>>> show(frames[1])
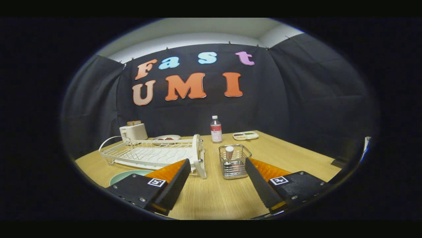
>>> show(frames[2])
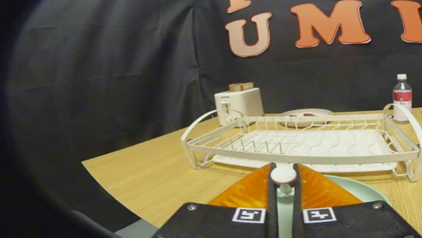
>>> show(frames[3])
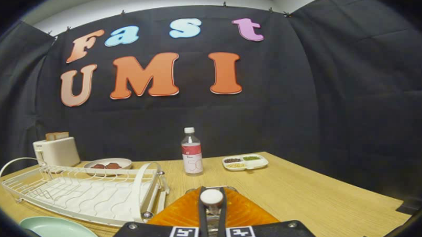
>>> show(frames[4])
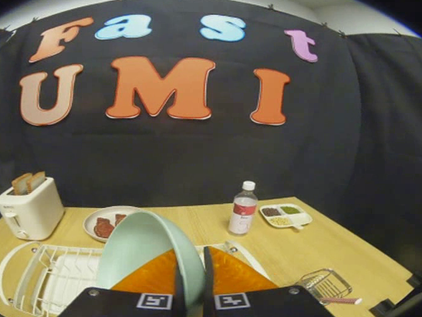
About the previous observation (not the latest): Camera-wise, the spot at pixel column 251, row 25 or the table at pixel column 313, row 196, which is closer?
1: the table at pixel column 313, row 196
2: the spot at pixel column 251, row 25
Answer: 1
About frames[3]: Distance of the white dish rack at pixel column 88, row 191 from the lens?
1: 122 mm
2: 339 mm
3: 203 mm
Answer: 2
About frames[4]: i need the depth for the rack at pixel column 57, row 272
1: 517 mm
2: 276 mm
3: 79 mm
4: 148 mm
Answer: 2
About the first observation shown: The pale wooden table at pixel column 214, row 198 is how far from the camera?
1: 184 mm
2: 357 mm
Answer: 1
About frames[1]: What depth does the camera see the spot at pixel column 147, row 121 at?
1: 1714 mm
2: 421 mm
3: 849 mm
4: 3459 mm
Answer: 3
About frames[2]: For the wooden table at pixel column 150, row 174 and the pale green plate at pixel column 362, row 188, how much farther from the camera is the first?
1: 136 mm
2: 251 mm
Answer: 2
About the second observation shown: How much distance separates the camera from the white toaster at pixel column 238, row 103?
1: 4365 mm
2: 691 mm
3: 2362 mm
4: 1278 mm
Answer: 2
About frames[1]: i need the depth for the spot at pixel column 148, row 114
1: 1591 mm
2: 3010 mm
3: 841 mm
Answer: 3
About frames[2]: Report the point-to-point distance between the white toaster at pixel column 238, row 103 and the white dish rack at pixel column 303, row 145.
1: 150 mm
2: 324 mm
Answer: 2
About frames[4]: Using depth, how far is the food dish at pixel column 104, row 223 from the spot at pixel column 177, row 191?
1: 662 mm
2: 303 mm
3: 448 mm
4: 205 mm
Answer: 2
